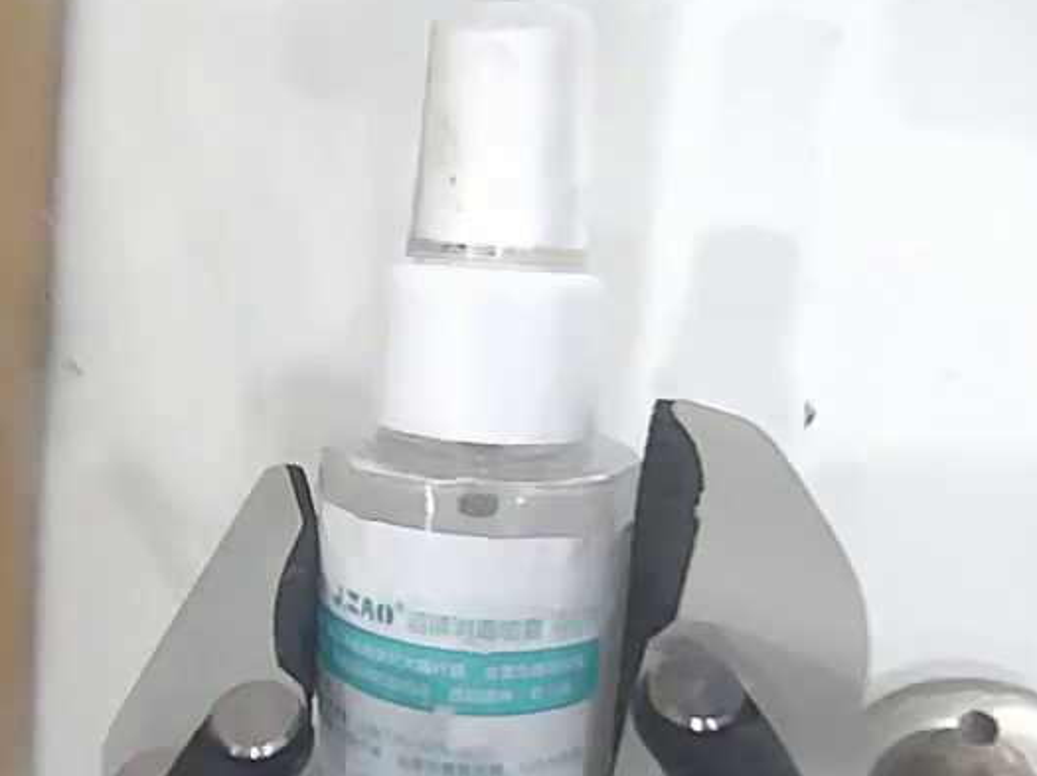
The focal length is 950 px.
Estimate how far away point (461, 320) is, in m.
0.10
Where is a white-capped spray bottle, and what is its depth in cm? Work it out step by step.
Position in the image: (471, 536)
Edge pixels: (320, 543), (623, 566)
Size in pixels = sqrt((623 - 320)^2 + (566 - 543)^2) = 304 px
Actual size: about 3.3 cm
Distance from the camera = focal length * actual size / size in pixels = 950 * 3.3 / 304 = 10.3 cm
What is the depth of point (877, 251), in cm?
17.1
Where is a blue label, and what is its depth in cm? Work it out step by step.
Position in the image: (435, 680)
Edge pixels: (321, 653), (596, 684)
Size in pixels = sqrt((596 - 321)^2 + (684 - 653)^2) = 277 px
Actual size: about 3.0 cm
Distance from the camera = focal length * actual size / size in pixels = 950 * 3.0 / 277 = 10.3 cm
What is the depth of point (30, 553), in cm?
23.8
